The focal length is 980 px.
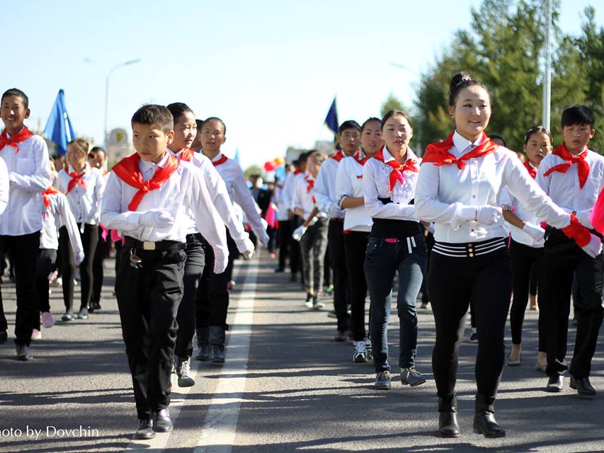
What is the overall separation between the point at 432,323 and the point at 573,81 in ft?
60.9

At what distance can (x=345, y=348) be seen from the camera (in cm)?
1012

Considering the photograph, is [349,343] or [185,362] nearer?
[185,362]

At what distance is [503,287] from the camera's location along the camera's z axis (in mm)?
5927

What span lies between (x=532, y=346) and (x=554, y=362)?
2.64 meters

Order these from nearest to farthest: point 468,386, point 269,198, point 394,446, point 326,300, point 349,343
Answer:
point 394,446, point 468,386, point 349,343, point 326,300, point 269,198

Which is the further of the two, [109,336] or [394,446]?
[109,336]

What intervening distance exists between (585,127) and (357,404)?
2.93m

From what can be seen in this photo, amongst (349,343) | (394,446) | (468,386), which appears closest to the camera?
(394,446)

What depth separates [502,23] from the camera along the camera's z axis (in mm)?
32731

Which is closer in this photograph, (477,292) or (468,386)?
(477,292)

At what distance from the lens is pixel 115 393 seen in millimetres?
7577

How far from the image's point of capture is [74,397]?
741 centimetres

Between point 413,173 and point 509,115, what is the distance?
2379 cm

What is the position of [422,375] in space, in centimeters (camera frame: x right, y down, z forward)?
(104, 129, 850)

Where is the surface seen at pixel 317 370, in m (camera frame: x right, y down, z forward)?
(0.14, 1.28, 8.72)

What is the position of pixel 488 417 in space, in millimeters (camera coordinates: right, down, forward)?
(1127, 1155, 5908)

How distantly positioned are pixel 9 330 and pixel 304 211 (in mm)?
6189

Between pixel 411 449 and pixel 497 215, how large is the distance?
147 centimetres

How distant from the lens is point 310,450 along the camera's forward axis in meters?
5.79

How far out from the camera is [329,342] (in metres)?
10.6

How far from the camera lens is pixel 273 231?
2807cm

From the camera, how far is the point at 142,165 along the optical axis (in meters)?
6.44
